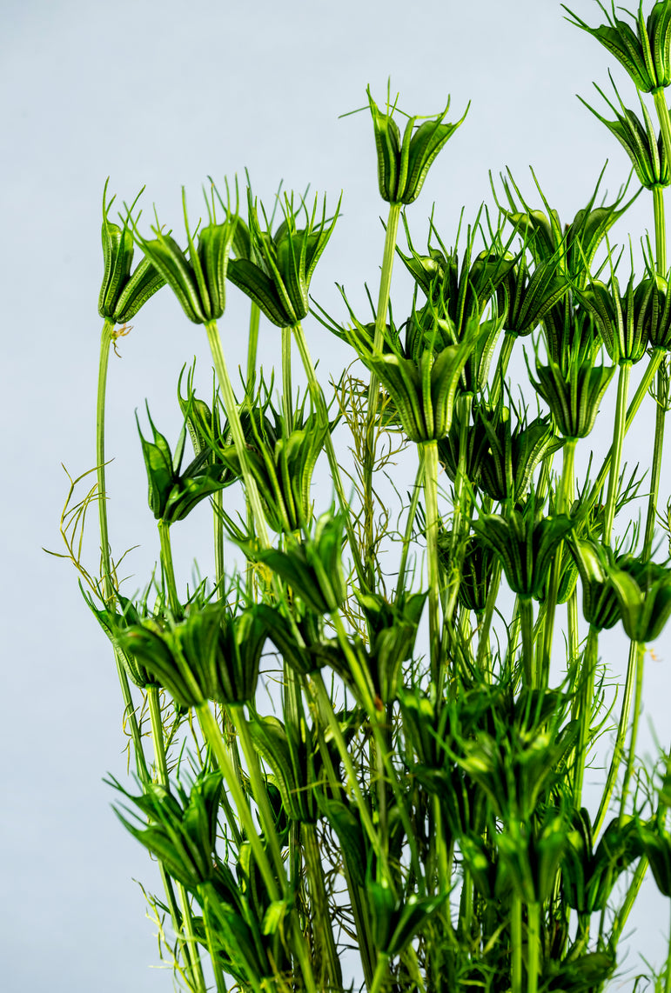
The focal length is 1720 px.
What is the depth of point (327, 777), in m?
0.40
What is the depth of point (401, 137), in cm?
43.6
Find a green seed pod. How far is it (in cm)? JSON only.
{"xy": [119, 274], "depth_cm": 44.3}
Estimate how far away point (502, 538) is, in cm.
39.4
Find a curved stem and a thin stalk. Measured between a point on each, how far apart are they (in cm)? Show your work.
Curved stem: pixel (372, 385), depth ≈ 43.3 cm
Thin stalk: pixel (104, 547), depth ≈ 44.2 cm
Offset in the image plane ≈ 8.0 cm
Depth offset = 44.2 − 43.3 = 0.9 cm
Straight-line distance = √(offset in the image plane² + depth offset²) = √(8.0² + 0.9²) = 8.1 cm
